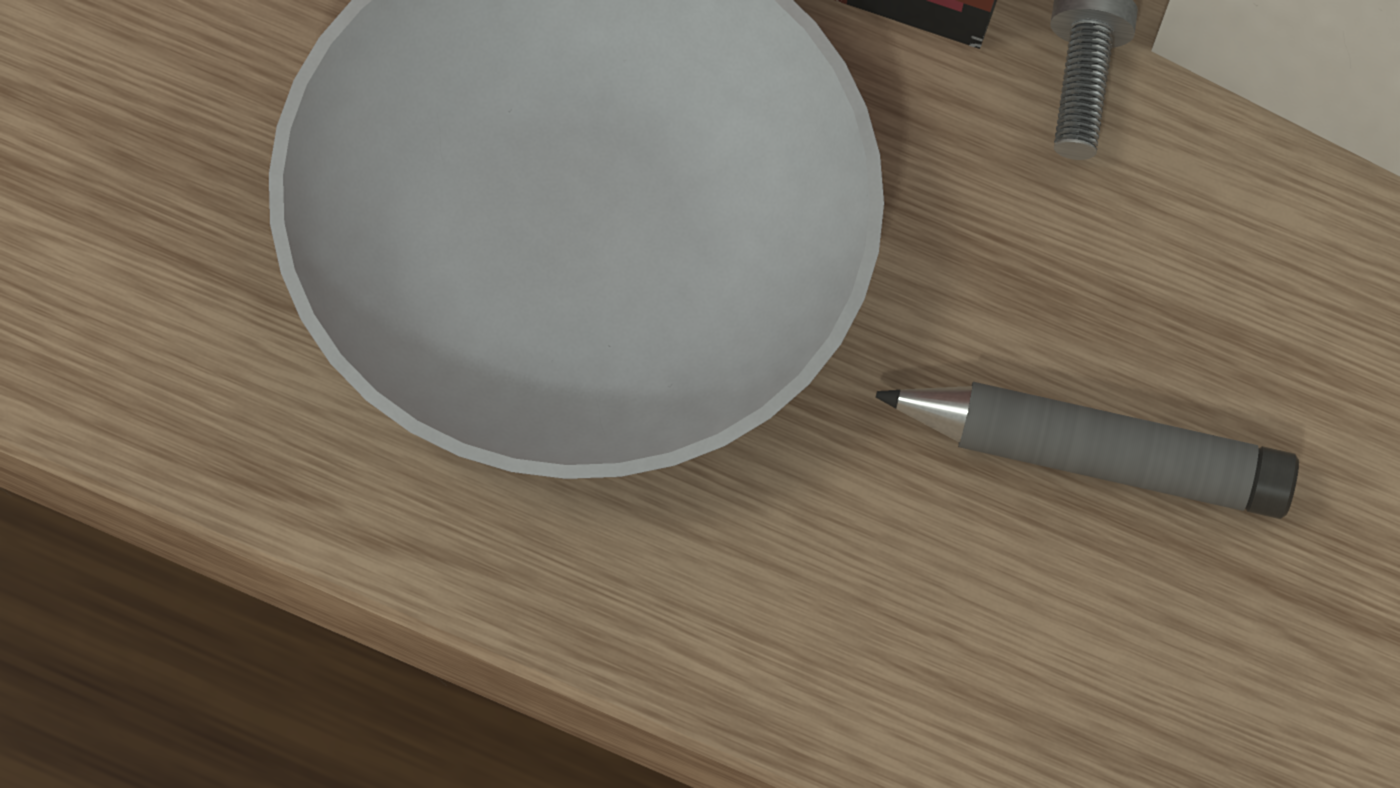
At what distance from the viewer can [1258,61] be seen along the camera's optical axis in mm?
930

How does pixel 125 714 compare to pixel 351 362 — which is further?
pixel 125 714

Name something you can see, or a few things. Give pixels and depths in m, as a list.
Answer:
- bolt [1087, 67]: 0.934 m
- bowl [576, 220]: 0.924 m

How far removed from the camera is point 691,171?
93.0 cm

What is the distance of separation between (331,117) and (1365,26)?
0.223m

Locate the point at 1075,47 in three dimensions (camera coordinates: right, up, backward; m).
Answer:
(0.084, 0.077, -0.937)

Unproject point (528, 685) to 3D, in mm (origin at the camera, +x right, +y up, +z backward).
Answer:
(-37, -62, -896)

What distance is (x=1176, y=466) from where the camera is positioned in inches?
35.49

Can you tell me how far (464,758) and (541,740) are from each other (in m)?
0.030

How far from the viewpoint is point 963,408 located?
90.4 cm

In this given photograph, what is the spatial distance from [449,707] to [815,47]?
70.2 cm

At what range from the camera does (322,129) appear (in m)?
0.908

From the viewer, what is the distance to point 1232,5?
0.915 metres

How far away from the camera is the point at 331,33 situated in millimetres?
906

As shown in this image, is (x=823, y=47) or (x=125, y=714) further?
(x=125, y=714)

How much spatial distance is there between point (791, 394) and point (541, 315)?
0.066 metres

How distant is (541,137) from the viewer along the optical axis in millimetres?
931

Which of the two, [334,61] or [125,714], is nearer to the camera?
[334,61]
